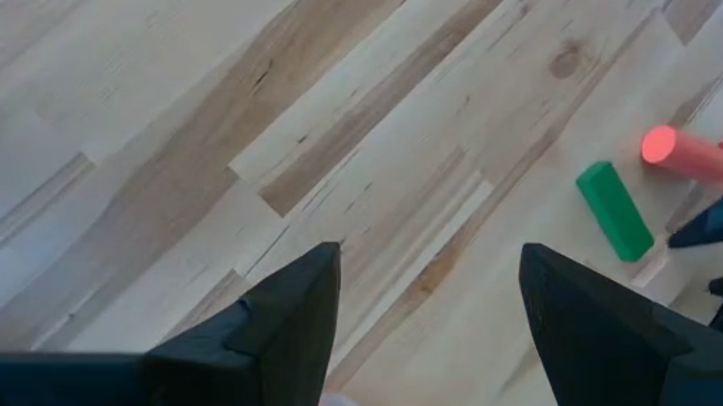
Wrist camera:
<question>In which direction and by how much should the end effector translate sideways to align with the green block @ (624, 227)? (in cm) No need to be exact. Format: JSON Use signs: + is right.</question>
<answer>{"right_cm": 16}</answer>
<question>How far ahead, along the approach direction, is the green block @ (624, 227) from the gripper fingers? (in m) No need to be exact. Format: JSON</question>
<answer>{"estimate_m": 0.21}</answer>
